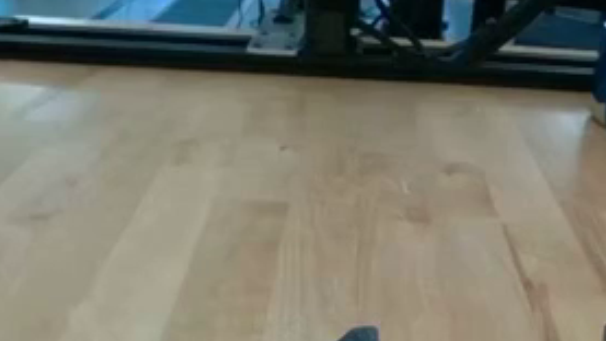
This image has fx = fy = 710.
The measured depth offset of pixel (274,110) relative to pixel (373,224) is one hundred eighty-nine millimetres.
